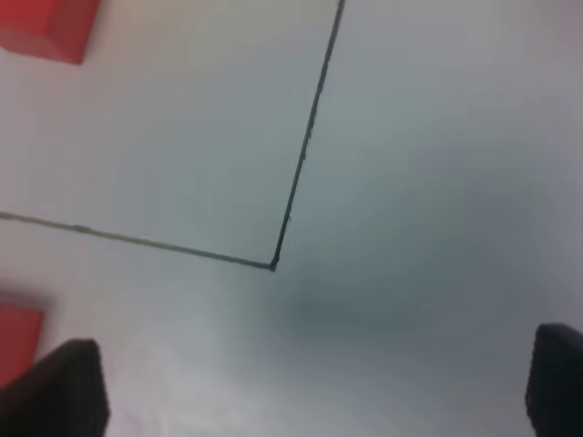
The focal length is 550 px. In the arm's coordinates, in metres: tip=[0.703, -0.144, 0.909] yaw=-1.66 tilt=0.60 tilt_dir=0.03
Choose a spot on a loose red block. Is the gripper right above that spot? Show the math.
Loose red block: pixel (14, 341)
Spot straight below the gripper: (313, 342)
Error right in the picture ≈ -0.134 m
Error up in the picture ≈ 0.001 m
Picture right, in the arm's axes = (cos(yaw), sin(yaw)) = (cos(-1.66), sin(-1.66)) = (-0.089, -0.996)
Picture up, in the arm's axes = (-sin(yaw), cos(yaw)) = (0.996, -0.089)
Move = error right · picture right + error up · picture up = -0.134 · (-0.089, -0.996) + 0.001 · (0.996, -0.089) = (0.013, 0.133) m
New position = tip + move = (0.703, -0.144) + (0.013, 0.133) = (0.716, -0.011) m
Distance to move = √(0.013² + 0.133²) = 0.134 m
Lined up (within 0.02 m)? 0.134 ≥ 0.02, so no
